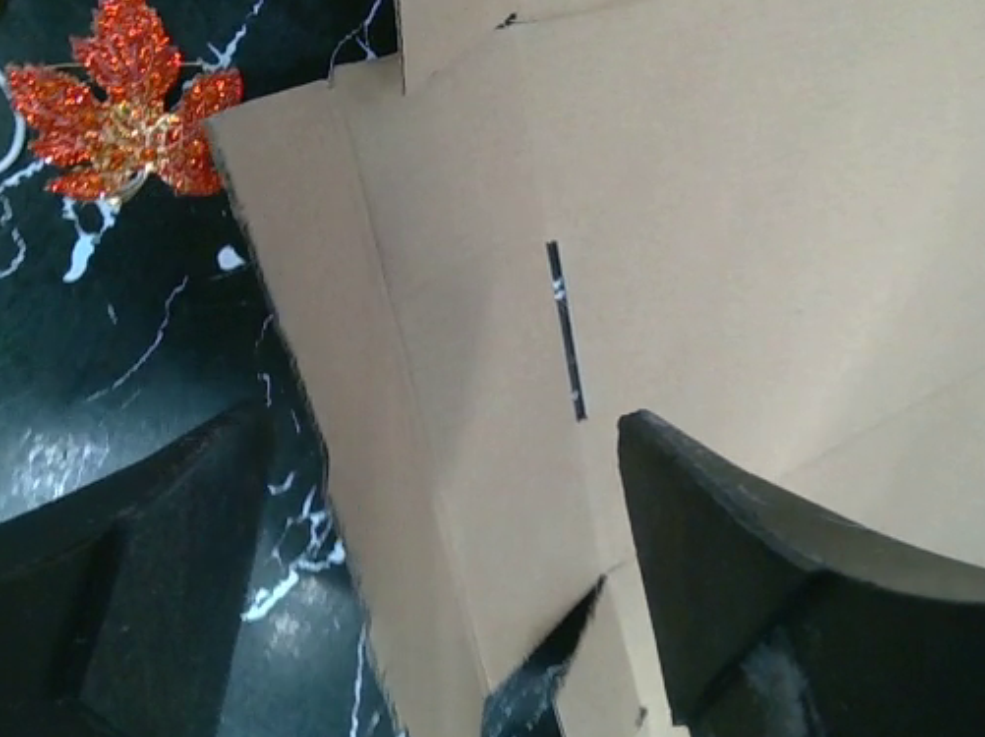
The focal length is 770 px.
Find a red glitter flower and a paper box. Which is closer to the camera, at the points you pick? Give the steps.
Red glitter flower: at (118, 140), depth ≈ 16.3 cm
Paper box: at (755, 91), depth ≈ 24.2 cm
Depths: 16.3 < 24.2
Closer to the camera: red glitter flower
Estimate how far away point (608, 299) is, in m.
0.235
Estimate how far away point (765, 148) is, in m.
0.249
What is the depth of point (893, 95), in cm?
27.1
